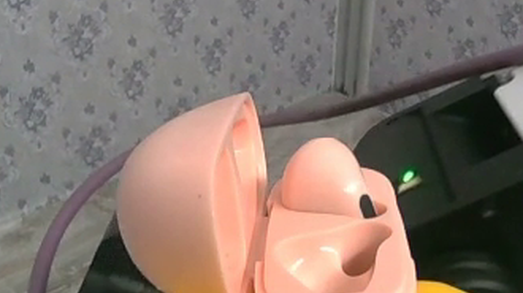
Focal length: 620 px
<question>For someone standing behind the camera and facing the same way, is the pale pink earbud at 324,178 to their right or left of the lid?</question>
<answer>right</answer>
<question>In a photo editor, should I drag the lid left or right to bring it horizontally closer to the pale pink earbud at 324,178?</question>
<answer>right</answer>
